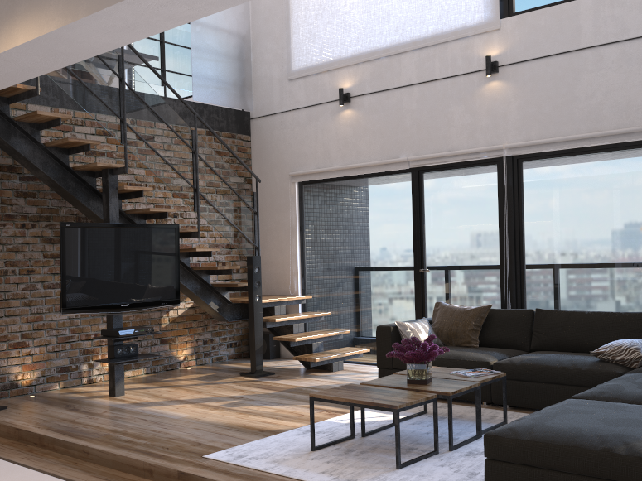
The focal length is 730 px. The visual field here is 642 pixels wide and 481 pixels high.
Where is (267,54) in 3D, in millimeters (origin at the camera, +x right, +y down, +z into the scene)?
(-625, -2192, 8715)

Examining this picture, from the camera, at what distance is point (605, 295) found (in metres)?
6.28

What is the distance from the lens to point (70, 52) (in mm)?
3630

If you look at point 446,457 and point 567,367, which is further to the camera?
point 567,367

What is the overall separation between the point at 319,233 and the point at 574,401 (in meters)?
4.70

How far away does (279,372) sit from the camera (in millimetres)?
7468

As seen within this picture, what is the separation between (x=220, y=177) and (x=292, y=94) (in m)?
1.79

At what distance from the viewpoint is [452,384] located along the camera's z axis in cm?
457

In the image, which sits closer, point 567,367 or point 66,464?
point 66,464

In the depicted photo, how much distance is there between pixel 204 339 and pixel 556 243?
3940 mm

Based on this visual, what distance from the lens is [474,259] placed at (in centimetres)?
707

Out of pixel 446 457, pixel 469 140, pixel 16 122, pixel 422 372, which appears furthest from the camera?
pixel 469 140

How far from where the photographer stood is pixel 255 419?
5.34 metres

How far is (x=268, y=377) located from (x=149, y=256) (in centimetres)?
173

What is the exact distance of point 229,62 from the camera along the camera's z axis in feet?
28.2

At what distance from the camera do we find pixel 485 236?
7.00 metres

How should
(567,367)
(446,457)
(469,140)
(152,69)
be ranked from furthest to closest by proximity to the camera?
1. (469,140)
2. (152,69)
3. (567,367)
4. (446,457)

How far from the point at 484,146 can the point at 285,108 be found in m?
2.61

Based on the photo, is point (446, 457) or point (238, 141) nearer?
point (446, 457)

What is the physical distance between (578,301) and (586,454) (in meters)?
3.56

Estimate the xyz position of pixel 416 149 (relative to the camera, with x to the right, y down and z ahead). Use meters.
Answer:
(0.95, -0.91, 7.40)

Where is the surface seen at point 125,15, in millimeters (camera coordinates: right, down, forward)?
(-824, -948, 3115)

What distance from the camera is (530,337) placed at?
6.09 meters
